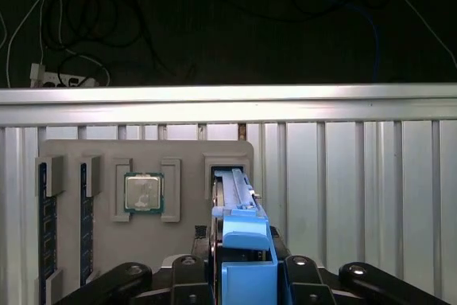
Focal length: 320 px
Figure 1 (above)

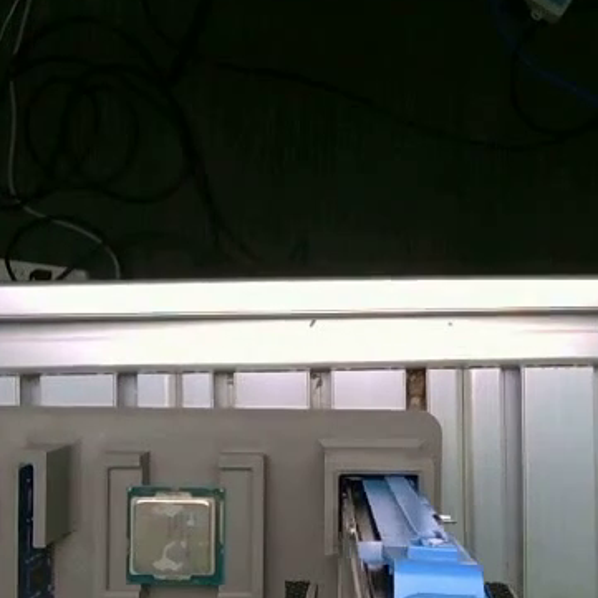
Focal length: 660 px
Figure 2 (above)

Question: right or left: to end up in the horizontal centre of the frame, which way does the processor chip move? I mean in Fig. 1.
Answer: right

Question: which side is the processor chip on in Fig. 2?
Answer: left

